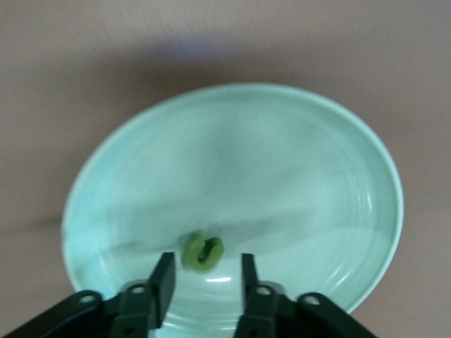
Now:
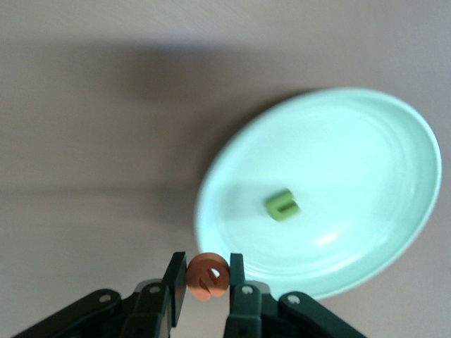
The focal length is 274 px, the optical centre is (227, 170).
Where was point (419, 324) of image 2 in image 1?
out of view
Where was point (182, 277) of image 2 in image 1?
on the gripper
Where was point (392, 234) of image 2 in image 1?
[367, 253]
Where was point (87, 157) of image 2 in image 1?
out of view
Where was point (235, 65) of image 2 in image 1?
[63, 106]
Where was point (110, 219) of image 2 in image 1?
[15, 305]
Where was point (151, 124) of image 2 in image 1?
[4, 199]
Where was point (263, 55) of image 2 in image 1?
[90, 84]
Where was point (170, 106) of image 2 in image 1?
[13, 174]
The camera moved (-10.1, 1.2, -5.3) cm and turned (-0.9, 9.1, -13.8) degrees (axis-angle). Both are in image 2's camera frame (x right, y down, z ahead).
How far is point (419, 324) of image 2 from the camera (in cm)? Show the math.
Same point in image 1: out of view, so can't triangulate
Estimated depth ≈ 35.4 cm
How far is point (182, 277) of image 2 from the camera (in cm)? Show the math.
Same point in image 1: it moves with the camera, so can't triangulate
Estimated depth ≈ 14.7 cm
